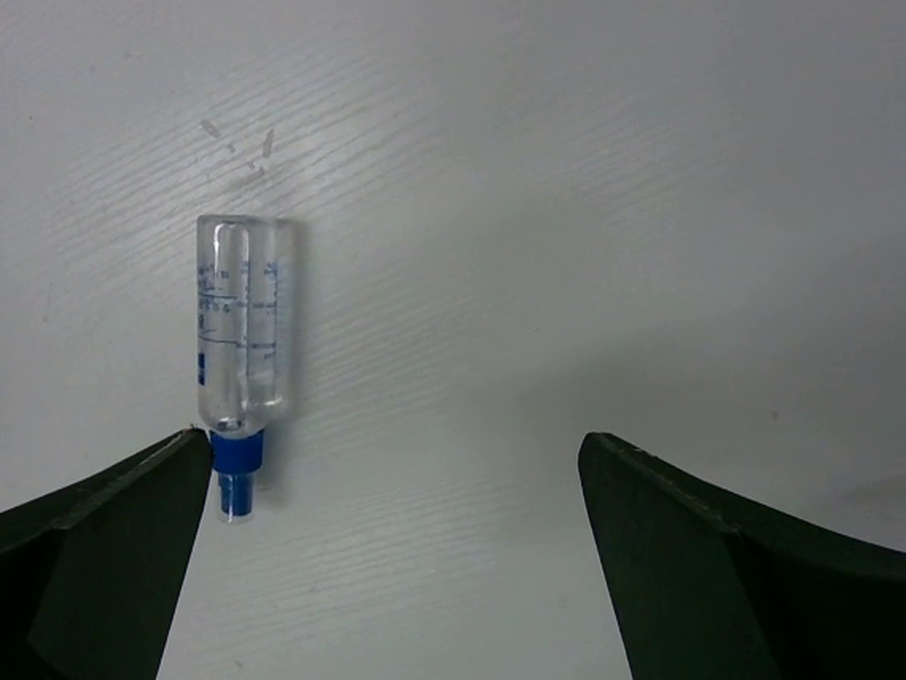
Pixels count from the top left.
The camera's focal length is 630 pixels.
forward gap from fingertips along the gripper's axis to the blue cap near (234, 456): 6 cm
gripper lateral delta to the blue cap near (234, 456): 7 cm left
